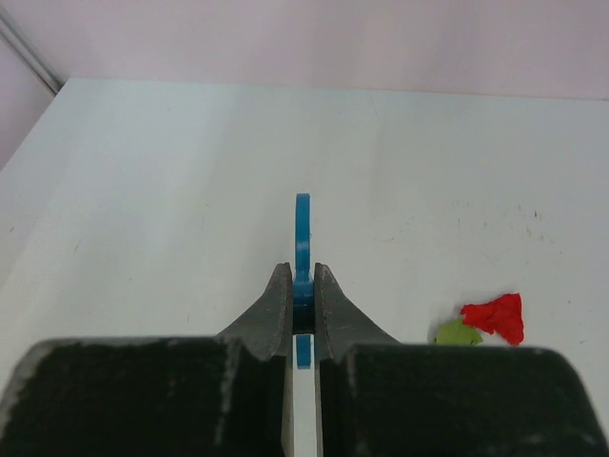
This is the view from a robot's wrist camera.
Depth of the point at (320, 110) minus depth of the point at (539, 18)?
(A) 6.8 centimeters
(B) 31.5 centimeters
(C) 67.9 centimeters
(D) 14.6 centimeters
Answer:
(D) 14.6 centimeters
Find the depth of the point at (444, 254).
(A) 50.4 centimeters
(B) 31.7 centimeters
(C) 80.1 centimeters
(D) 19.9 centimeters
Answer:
(A) 50.4 centimeters
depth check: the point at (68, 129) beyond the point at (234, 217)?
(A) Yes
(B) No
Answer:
(A) Yes
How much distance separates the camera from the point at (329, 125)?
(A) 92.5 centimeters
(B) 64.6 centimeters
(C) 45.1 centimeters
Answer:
(B) 64.6 centimeters
